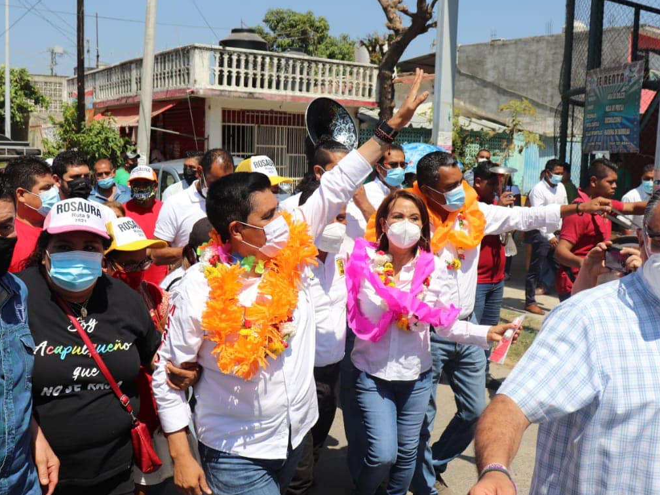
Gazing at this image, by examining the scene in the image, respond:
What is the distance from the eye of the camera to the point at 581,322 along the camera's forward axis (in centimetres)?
214

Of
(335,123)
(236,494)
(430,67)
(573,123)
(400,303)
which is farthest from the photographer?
(430,67)

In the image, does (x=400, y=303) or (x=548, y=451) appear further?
(x=400, y=303)

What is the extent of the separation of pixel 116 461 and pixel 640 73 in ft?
31.5

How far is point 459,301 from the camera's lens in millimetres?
4239

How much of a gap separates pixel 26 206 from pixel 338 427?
2.93 m

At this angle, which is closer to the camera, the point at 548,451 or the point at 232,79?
the point at 548,451

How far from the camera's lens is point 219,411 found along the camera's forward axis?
8.95 ft

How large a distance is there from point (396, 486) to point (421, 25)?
1531 centimetres

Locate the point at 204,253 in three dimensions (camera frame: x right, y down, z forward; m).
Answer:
(-0.53, 0.02, 2.91)

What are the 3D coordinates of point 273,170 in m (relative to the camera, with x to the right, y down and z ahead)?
(-0.46, -0.63, 5.64)

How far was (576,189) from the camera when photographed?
1061 centimetres

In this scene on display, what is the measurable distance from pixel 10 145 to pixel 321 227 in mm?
18392

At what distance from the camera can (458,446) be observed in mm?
4267

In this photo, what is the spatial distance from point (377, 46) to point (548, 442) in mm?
21861

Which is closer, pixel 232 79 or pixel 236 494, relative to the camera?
pixel 236 494

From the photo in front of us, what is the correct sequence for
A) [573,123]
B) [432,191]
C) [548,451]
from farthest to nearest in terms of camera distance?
[573,123], [432,191], [548,451]

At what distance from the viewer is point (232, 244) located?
2.89 metres

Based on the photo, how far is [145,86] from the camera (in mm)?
13839

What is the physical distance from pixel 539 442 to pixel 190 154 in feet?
23.8

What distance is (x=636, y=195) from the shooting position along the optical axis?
28.6 ft

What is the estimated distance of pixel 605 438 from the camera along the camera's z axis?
2077 mm

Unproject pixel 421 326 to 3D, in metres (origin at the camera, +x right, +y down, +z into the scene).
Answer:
(0.50, 0.43, 3.76)
